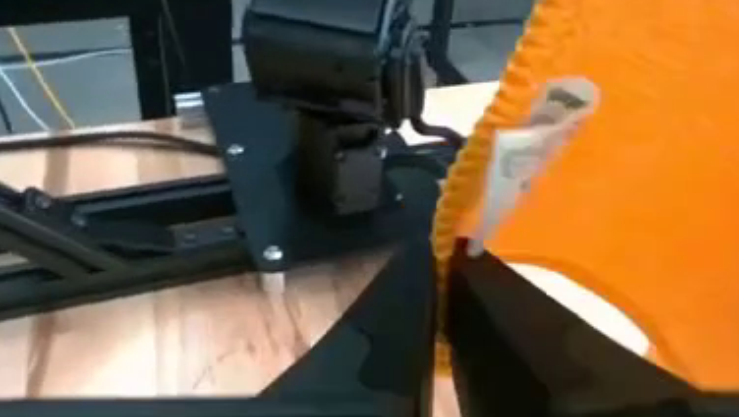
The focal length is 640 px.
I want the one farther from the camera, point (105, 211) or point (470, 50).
It's point (470, 50).

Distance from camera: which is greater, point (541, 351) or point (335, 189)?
Point (335, 189) lies farther out.

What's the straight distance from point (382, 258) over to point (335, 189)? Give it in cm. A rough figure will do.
Around 5 cm.

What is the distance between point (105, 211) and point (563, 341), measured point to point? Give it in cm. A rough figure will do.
Just about 33 cm.

